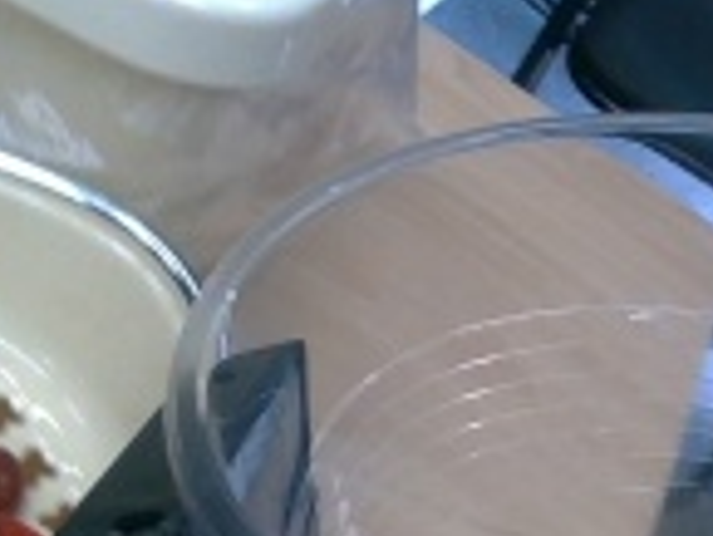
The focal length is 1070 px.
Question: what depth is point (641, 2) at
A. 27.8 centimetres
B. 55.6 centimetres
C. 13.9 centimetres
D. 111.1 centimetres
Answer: D.

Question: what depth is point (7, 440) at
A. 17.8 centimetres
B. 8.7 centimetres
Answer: A.

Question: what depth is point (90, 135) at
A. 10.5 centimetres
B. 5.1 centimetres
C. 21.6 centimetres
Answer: C.

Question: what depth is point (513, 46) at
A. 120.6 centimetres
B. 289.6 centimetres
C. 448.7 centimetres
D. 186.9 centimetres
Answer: D.

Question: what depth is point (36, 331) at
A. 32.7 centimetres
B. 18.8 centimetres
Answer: B.

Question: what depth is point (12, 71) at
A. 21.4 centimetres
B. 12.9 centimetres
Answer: A.

